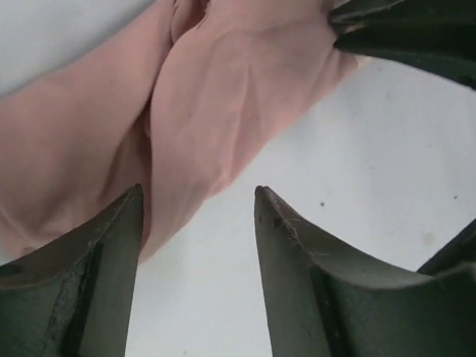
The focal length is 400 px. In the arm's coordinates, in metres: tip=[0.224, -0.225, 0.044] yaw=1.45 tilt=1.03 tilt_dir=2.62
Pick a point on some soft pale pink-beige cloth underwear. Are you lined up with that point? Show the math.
Soft pale pink-beige cloth underwear: at (174, 104)
Going straight down, the gripper lands at: (169, 192)
Offset right in the image ≈ 0.003 m
Offset up in the image ≈ 0.038 m
Image right, in the arm's axes = (cos(yaw), sin(yaw)) = (cos(1.45), sin(1.45)) = (0.121, 0.993)
Image up, in the arm's axes = (-sin(yaw), cos(yaw)) = (-0.993, 0.121)
Move = offset right × image right + offset up × image up = 0.003 × (0.121, 0.993) + 0.038 × (-0.993, 0.121) = (-0.037, 0.008) m
Target = tip + move = (0.224, -0.225) + (-0.037, 0.008) = (0.187, -0.217) m
Length of the move = √((-0.037)² + 0.008²) = 0.038 m
Lined up (within 0.02 m)? 0.038 ≥ 0.02, so no
